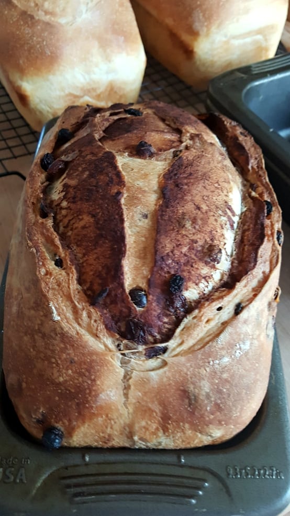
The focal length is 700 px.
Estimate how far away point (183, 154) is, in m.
0.408
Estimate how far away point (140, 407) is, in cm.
36.0
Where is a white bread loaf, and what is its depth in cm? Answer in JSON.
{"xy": [142, 281], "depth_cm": 36.7}
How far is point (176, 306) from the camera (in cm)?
36.3
